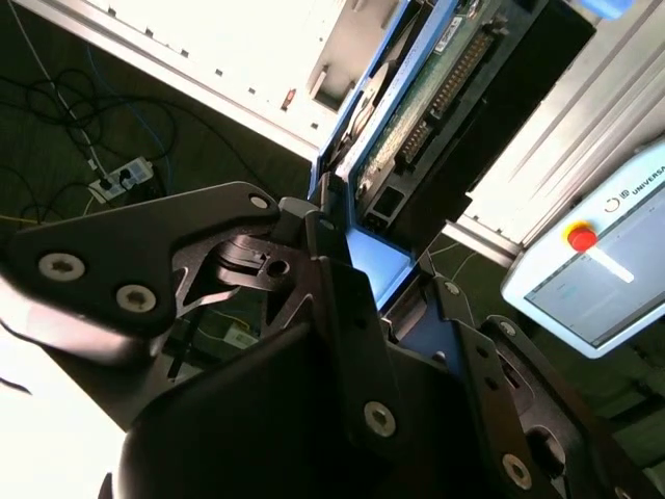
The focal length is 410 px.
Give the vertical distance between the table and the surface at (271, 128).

0.0 cm.

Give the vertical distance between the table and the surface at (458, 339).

41.1 cm.

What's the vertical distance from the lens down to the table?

48.6 cm.

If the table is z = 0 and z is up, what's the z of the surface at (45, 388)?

44.2 cm.

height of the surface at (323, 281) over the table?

41.2 cm.

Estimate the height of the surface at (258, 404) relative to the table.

44.2 cm.

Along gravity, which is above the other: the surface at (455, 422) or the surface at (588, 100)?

The surface at (455, 422).

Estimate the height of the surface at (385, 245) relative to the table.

37.3 cm.

